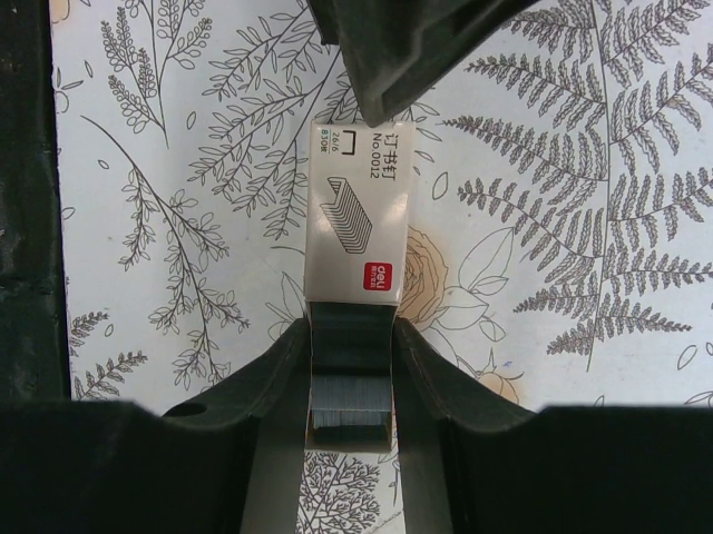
Point (54, 221) — depth? 152 millimetres
Camera-to-point (273, 450) range? 70 millimetres
What's the spatial distance between point (54, 221) and point (604, 142)? 188 millimetres
distance from point (573, 386) to point (248, 216)? 128 millimetres
What distance is there between point (273, 450) and point (357, 51)? 68 millimetres
Tell me the distance from the viewpoint to point (248, 216). 147 millimetres
Guess how far point (357, 51) is from the lens. 74 millimetres
camera to point (485, 67) distance pls 137 millimetres
